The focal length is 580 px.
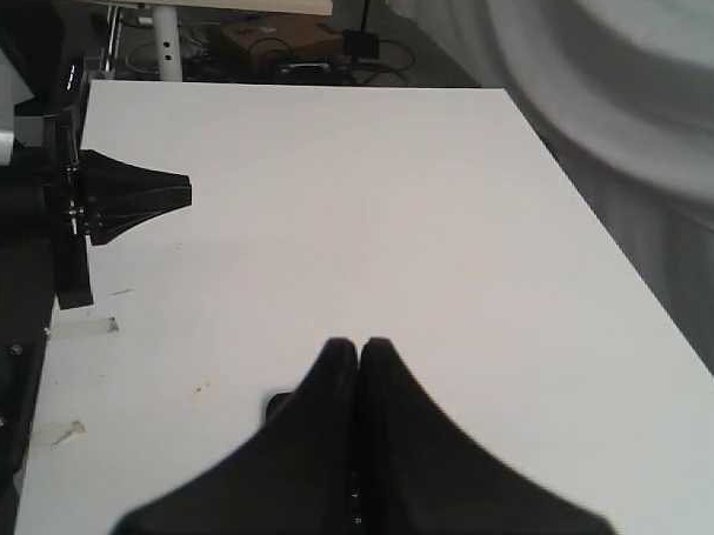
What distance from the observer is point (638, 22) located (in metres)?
1.229

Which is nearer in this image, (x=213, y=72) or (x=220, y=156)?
(x=220, y=156)

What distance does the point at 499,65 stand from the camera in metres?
1.701

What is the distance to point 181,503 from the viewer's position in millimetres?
58

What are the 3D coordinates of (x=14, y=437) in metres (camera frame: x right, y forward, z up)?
(-0.284, 0.487, -0.141)

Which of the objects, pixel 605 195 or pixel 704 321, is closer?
pixel 704 321

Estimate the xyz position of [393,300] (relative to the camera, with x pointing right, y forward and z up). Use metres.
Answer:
(0.042, 0.671, -0.038)

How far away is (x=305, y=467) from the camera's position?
0.069m

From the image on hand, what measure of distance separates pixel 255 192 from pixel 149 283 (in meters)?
0.198

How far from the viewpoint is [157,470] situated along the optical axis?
50.3 centimetres

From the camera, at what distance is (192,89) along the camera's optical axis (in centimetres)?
91.2

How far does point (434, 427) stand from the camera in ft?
0.267

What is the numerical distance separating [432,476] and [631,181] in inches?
56.46

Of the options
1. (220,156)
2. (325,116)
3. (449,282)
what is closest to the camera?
(449,282)

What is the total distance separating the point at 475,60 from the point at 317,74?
0.695m

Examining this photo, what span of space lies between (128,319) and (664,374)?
584 millimetres

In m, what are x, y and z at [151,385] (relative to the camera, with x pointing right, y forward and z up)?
(-0.195, 0.555, -0.111)

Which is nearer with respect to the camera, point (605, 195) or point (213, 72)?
point (605, 195)

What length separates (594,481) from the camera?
558 millimetres

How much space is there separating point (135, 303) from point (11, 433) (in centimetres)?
17.0

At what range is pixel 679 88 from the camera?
1.185 metres

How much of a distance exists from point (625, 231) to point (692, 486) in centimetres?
95.8

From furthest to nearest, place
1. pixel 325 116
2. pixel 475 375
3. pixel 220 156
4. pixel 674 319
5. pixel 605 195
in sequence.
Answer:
pixel 605 195
pixel 674 319
pixel 325 116
pixel 220 156
pixel 475 375
